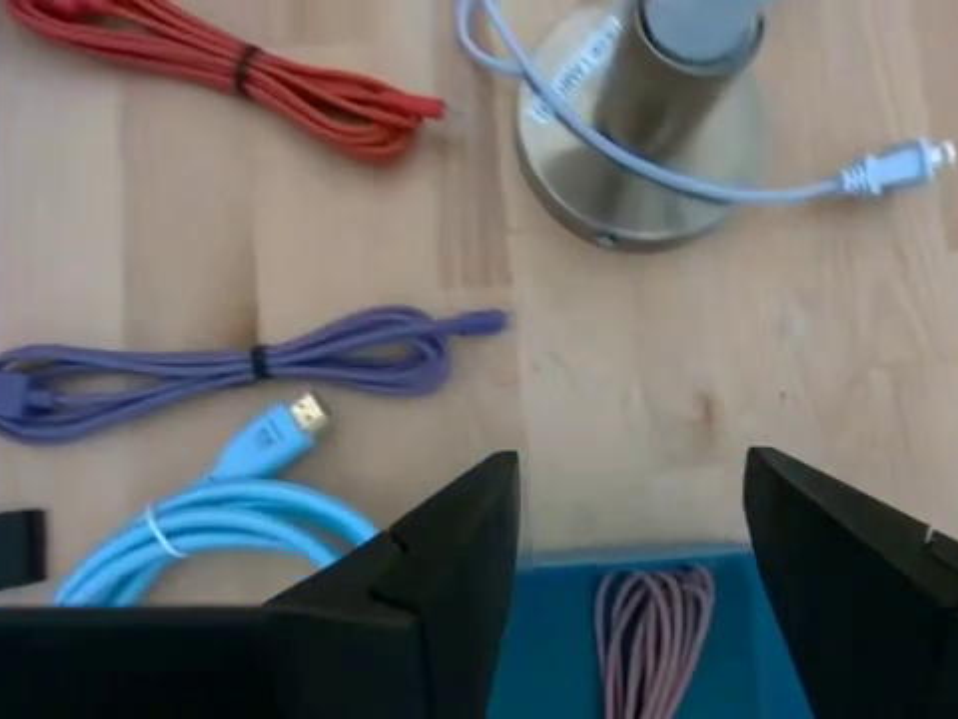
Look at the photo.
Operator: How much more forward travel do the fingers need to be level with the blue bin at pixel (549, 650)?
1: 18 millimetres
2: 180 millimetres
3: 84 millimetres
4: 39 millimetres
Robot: 3
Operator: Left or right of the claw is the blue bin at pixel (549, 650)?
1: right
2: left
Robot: 2
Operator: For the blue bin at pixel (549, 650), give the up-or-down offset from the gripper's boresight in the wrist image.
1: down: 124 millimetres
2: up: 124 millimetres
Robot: 1
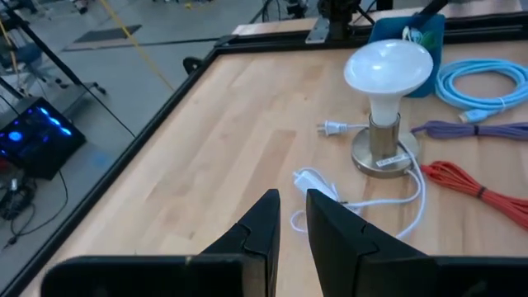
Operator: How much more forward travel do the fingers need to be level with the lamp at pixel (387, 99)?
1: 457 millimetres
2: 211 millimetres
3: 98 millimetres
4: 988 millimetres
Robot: 2
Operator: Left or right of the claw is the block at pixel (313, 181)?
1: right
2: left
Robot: 1
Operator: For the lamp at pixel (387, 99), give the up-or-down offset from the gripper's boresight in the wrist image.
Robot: Up: 7 millimetres
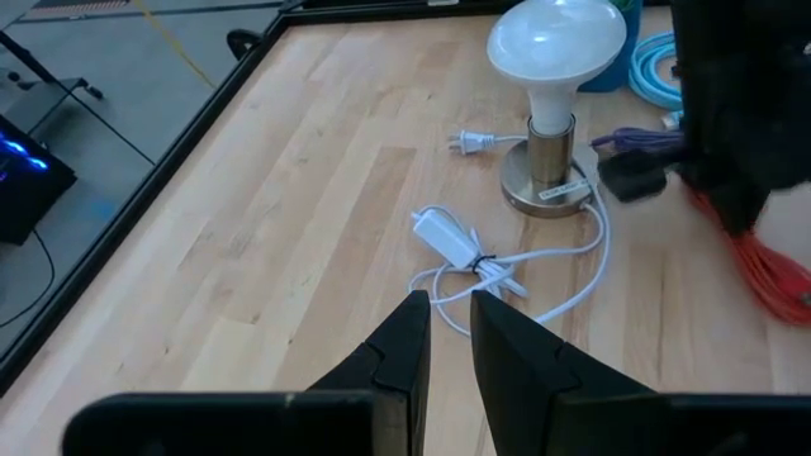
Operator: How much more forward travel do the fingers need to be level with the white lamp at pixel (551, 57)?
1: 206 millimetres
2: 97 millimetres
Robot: 1
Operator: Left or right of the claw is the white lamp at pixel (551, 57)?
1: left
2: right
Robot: 2
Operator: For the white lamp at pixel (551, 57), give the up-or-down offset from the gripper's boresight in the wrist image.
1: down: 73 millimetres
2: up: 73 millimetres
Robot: 2
